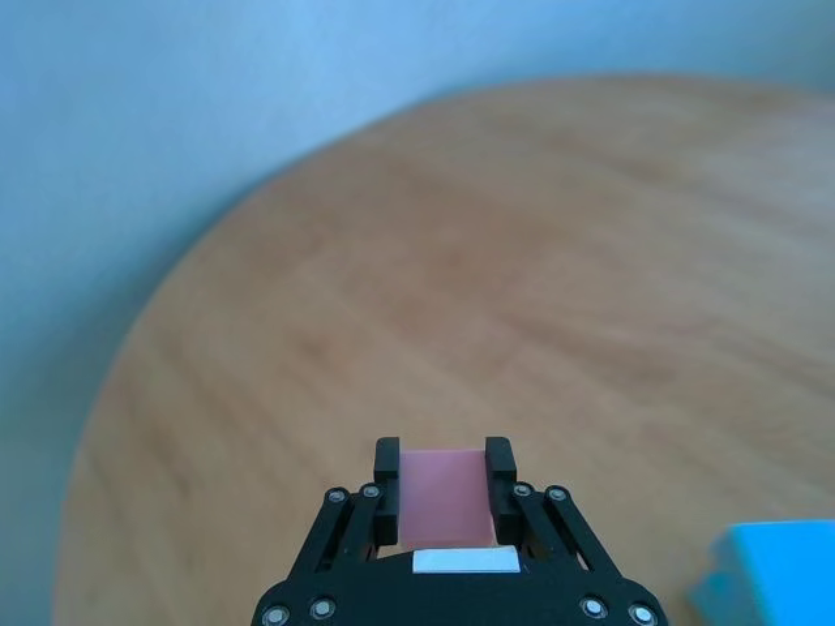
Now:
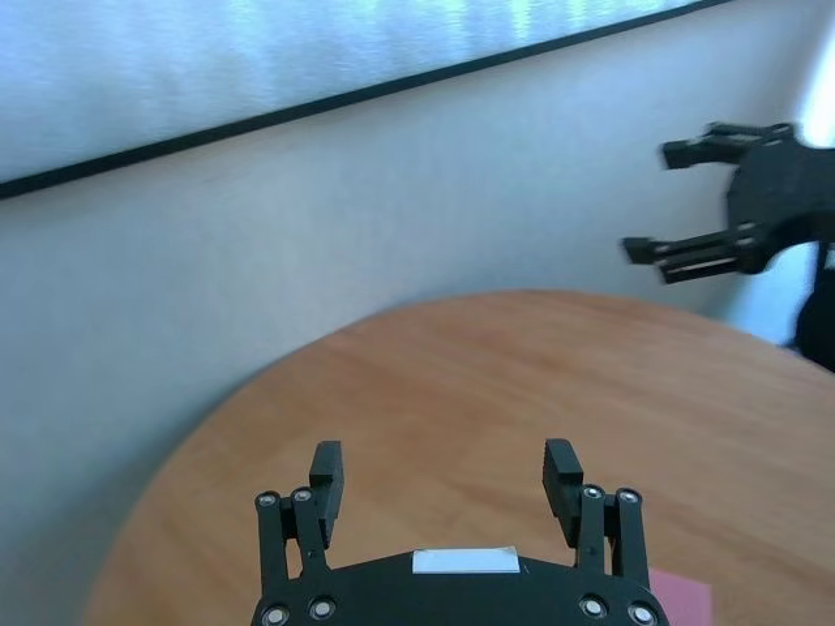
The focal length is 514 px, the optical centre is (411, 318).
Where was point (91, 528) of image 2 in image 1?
[109, 349]
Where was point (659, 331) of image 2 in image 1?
[799, 123]
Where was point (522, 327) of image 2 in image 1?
[603, 120]
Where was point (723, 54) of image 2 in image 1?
out of view
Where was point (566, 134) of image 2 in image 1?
out of view
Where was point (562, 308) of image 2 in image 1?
[660, 93]
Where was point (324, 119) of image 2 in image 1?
out of view
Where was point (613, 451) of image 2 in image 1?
[720, 283]
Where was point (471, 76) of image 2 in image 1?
out of view
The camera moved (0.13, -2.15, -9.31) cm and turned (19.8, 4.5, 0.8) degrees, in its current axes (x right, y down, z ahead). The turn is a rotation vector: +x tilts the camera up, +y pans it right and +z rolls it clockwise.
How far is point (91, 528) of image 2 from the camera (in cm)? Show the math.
Same point in image 1: (109, 349)
Lens distortion: small
With the camera's turn undone = (109, 349) rotated by (-19.8, -4.5, -0.8) degrees = (22, 552)
Parallax in x = 22 - 91 = -69 px
Pixels from centre = 22 - 411 = -389 px
Depth = (focal length * move right - pixels from centre * move ahead) / parallax = (514 * 0.13 - (-389) * (-9.31)) / (-69) = (66.82 - 3621.59) / (-69) = -3554.77 / (-69) = 51.5 cm
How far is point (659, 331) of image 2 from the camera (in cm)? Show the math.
Same point in image 1: (799, 123)
Lens distortion: small
With the camera's turn undone = (799, 123) rotated by (-19.8, -4.5, -0.8) degrees = (716, 310)
Parallax in x = 716 - 659 = 57 px
Pixels from centre = 716 - 411 = 305 px
Depth = (focal length * move right - pixels from centre * move ahead) / parallax = (514 * 0.13 - 305 * (-9.31)) / 57 = (66.82 - (-2839.55)) / 57 = 2906.37 / 57 = 51.0 cm
